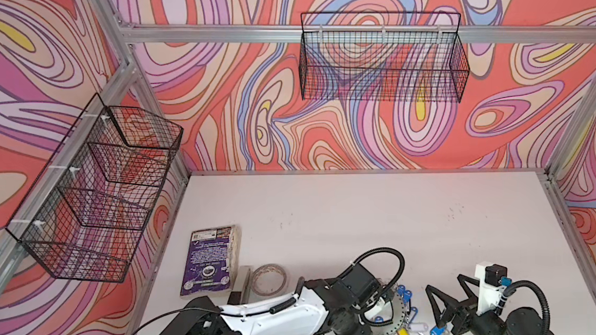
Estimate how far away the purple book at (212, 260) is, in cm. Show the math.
Edges: (186, 258), (238, 262)
True span ≈ 14.0 cm
Apparent span = sqrt((238 - 186)^2 + (262 - 258)^2) = 52 px
Focal length ≈ 390 px
Depth = focal length * true span / apparent span = 390 * 14.0 / 52 = 105.0 cm
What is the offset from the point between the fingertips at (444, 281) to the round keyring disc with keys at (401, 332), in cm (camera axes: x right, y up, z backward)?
-7.3, -13.9, -11.6
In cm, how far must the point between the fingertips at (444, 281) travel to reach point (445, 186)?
49.5
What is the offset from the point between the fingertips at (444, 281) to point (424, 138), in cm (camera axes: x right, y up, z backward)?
3.5, 36.7, -42.0
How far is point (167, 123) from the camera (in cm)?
85.9
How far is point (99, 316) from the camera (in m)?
0.854
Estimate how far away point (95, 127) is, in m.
0.785
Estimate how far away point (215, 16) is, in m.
0.909
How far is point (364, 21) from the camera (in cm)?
93.6
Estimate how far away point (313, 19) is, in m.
0.925
